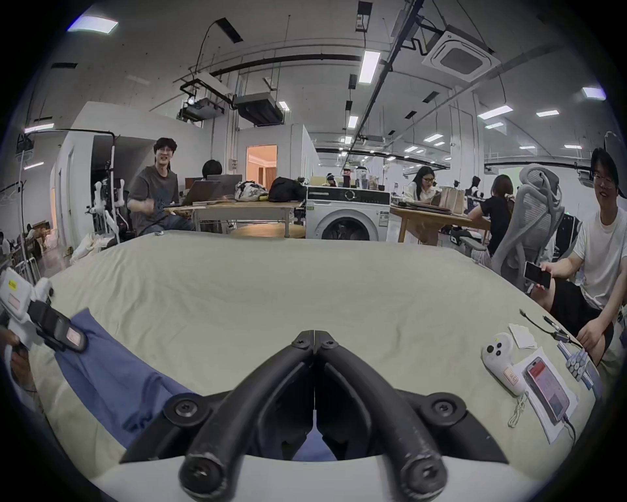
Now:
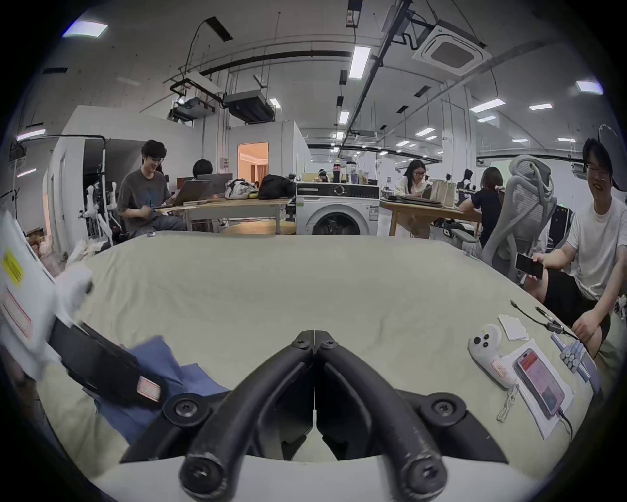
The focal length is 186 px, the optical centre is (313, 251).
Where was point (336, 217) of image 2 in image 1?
[346, 222]
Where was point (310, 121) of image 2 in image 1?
[319, 124]
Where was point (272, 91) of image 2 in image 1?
[281, 94]
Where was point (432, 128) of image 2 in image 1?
[440, 134]
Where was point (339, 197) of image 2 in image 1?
[350, 202]
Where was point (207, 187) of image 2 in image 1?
[217, 188]
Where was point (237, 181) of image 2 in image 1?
[247, 183]
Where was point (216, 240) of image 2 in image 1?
[224, 241]
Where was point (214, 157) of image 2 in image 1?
[222, 158]
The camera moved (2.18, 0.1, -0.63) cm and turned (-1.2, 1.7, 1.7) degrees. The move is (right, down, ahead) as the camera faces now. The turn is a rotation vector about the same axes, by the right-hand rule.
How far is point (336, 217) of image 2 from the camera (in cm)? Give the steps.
In image 1: (346, 222)
Lens distortion: small
With the camera's turn undone = (346, 222) rotated by (1.2, -1.7, -1.7) degrees = (340, 217)
Shift in x = 340 - 336 = 4 px, too small to triangulate
Depth by eye ≈ 129.3 cm
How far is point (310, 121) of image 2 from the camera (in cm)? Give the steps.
In image 1: (319, 124)
Lens distortion: too large to triangulate
Depth by eye ≈ 656.6 cm
